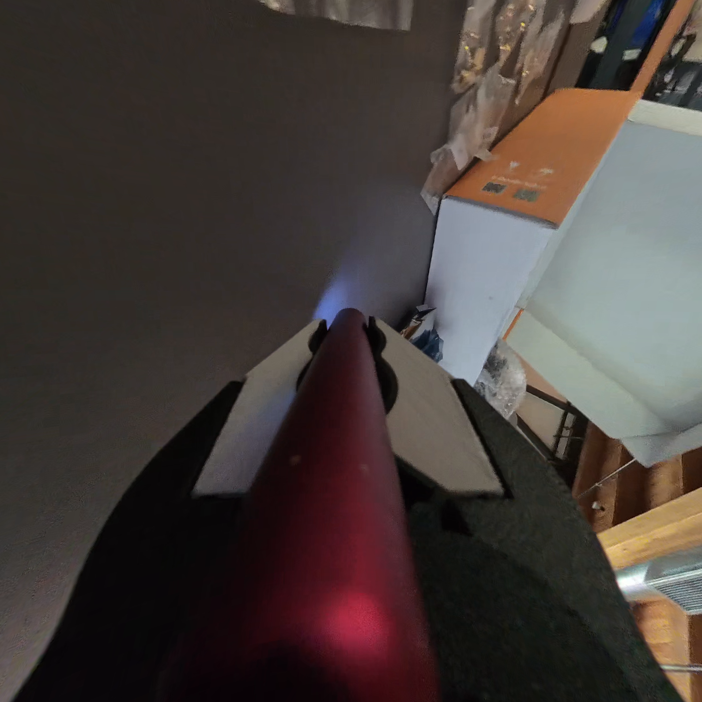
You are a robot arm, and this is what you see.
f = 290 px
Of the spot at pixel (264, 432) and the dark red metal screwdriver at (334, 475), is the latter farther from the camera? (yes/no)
no

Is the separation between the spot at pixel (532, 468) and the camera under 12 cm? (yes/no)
yes

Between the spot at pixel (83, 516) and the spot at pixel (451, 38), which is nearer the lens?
spot at pixel (83, 516)

